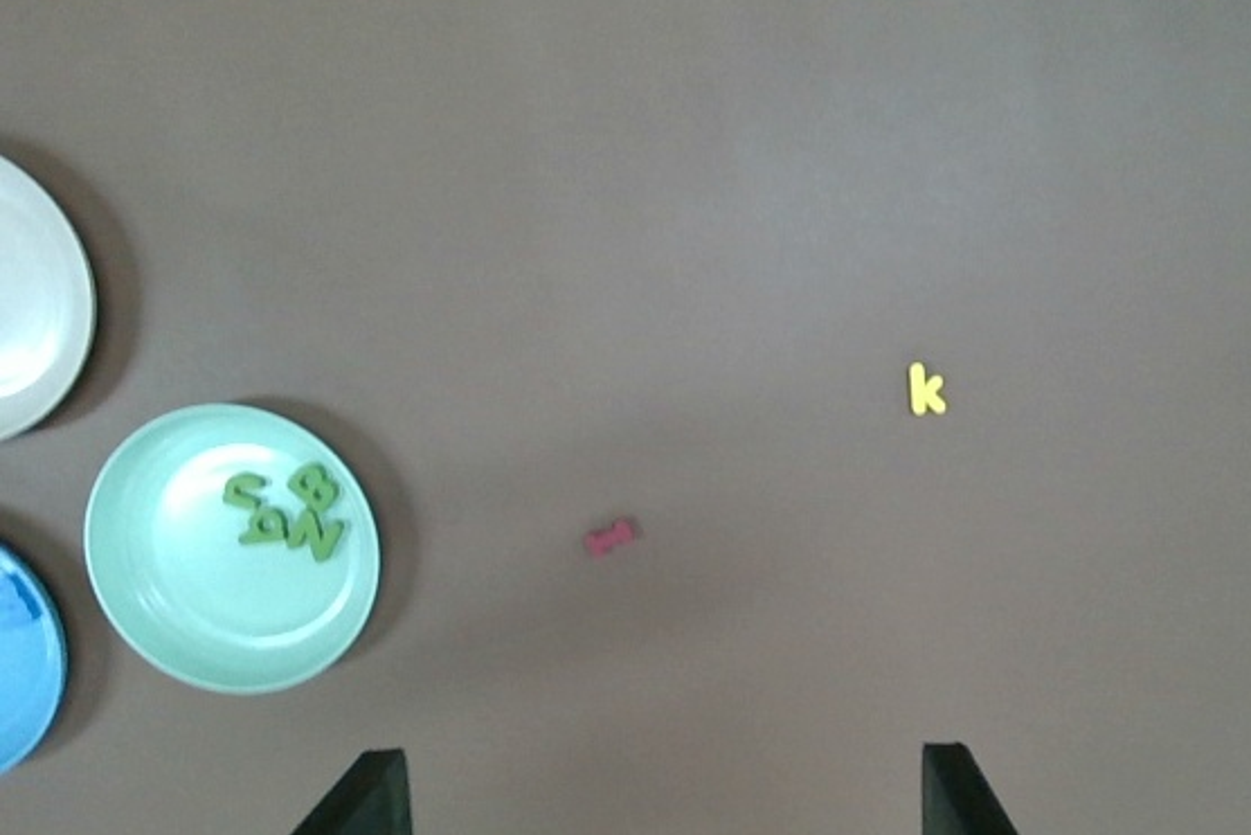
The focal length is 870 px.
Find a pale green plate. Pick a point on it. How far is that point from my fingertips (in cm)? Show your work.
Where the fingertips would meet: pixel (667, 759), depth ≈ 16.4 cm
Pale green plate: pixel (232, 617), depth ≈ 60.9 cm
Ahead = object depth − fingertip depth = 60.9 − 16.4 = 44.5 cm
Right of the fingertips ≈ -33.6 cm
Down from the fingertips ≈ 6.4 cm
Distance = √(ahead² + right² + down²) = √(44.5² + (-33.6)² + 6.4²) = 56.1 cm
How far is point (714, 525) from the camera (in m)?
0.601
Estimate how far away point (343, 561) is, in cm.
60.1
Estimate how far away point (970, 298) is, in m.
0.576
